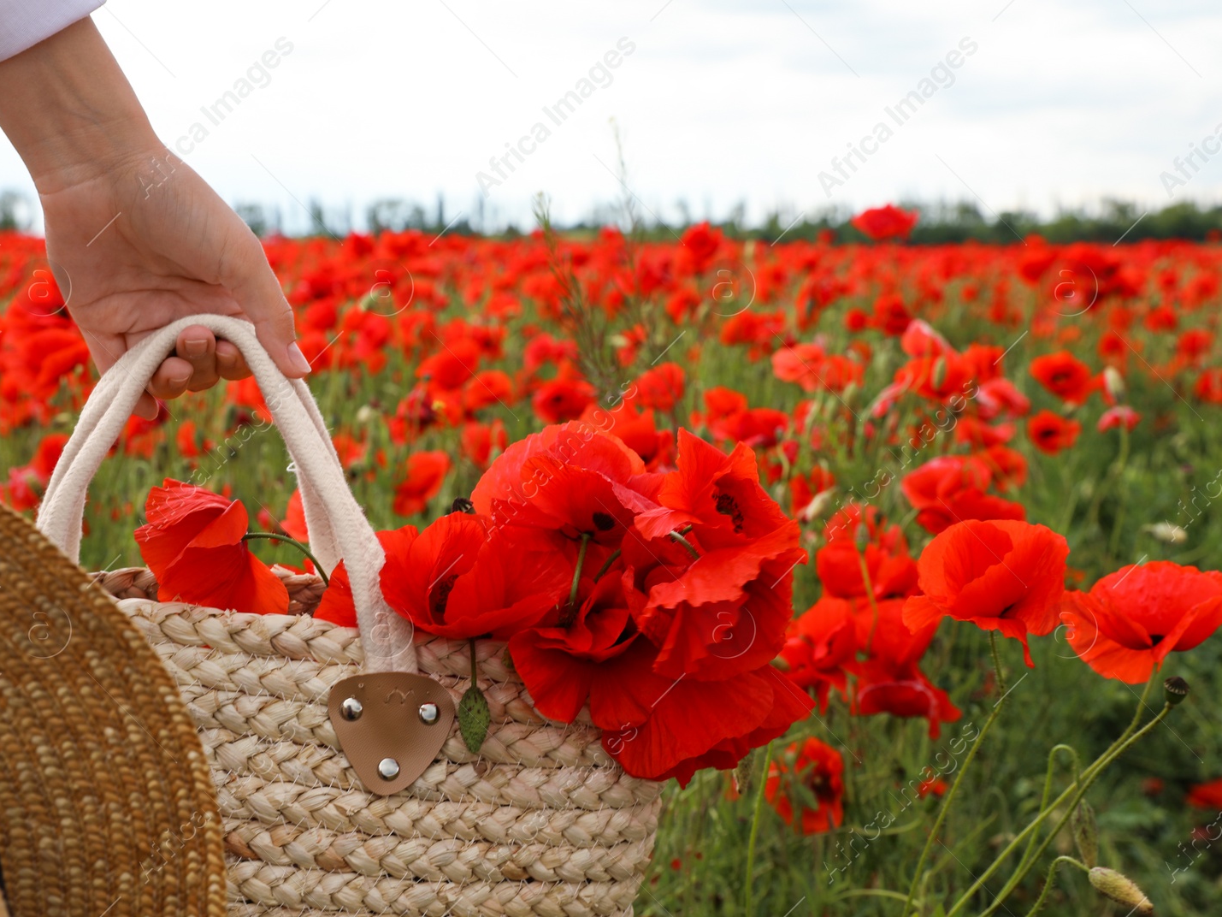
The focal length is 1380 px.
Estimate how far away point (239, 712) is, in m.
0.68
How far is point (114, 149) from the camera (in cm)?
85.5
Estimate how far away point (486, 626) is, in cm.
67.1
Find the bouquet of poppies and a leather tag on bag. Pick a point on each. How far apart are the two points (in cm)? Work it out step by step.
Bouquet of poppies: at (569, 586), depth ≈ 68.8 cm
Leather tag on bag: at (391, 725), depth ≈ 67.0 cm
Gap in the image plane ≈ 10.9 cm
Depth gap = 68.8 - 67.0 = 1.8 cm
Distance = √(gap in the image plane² + depth gap²) = √(10.9² + 1.8²) = 11.0 cm
